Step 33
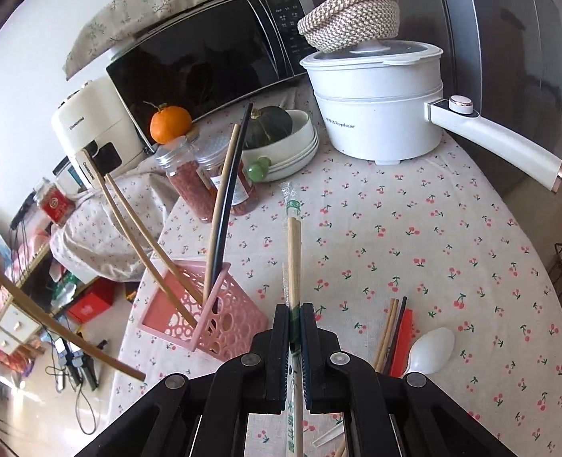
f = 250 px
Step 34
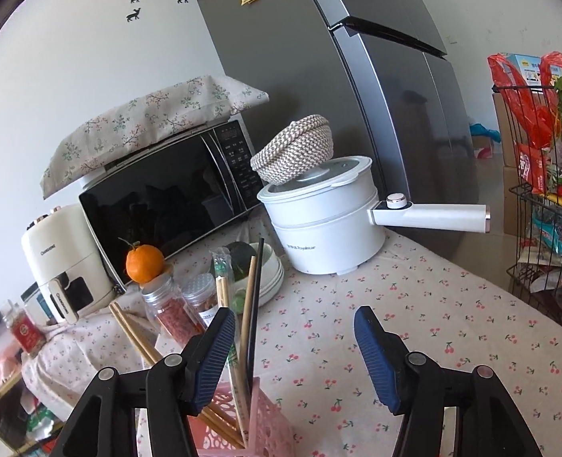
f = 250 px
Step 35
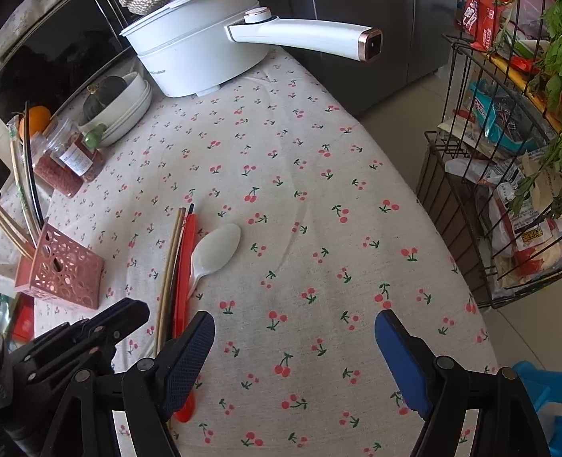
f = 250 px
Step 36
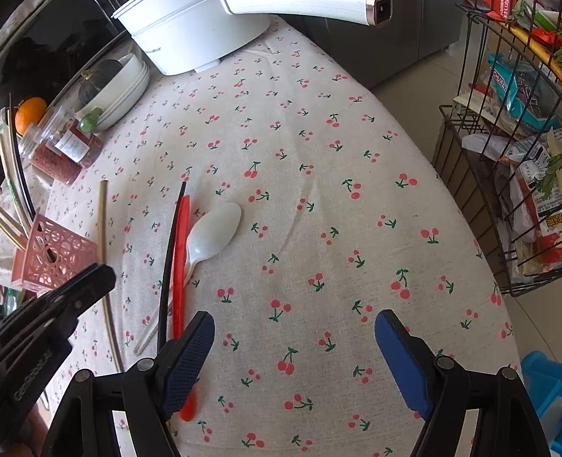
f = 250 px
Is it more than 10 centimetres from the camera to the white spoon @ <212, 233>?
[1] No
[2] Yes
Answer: [2]
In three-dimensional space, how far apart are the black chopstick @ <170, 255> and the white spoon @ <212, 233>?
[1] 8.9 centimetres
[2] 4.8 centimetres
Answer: [2]
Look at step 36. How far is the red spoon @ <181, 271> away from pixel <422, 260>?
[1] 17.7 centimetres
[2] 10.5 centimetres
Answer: [1]
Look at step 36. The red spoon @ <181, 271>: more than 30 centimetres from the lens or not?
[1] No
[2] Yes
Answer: [1]
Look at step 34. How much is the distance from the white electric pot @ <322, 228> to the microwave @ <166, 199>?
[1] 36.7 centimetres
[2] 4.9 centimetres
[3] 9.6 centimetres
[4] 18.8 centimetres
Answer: [1]
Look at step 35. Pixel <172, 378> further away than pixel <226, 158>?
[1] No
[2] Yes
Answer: [1]
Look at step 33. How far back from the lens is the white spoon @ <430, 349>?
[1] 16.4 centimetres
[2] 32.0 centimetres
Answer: [1]
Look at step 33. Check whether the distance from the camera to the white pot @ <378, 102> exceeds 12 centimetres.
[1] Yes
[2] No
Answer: [1]
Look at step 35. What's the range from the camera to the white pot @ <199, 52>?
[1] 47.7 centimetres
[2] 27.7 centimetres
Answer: [2]
